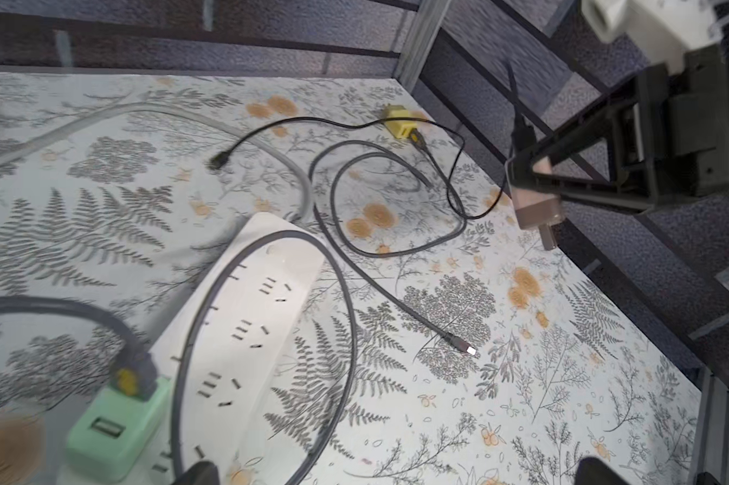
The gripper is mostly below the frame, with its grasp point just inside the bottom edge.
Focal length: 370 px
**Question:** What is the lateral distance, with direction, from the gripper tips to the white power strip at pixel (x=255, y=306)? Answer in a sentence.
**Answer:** Seen from the wrist camera, the white power strip at pixel (x=255, y=306) is offset from the fingertips by 10.3 cm left.

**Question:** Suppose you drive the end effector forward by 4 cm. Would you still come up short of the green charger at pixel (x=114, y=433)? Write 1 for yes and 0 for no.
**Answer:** 1

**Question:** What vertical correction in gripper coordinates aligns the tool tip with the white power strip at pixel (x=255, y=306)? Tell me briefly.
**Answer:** Go 6.1 cm down.

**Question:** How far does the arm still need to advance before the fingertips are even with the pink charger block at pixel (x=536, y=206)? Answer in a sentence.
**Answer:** In the gripper's forward direction, the gap from the tips to the pink charger block at pixel (x=536, y=206) measures 16.5 cm.

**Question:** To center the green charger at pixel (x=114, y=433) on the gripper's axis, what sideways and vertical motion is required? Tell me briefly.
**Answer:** The gripper should go 12.3 cm left and 4.6 cm down.

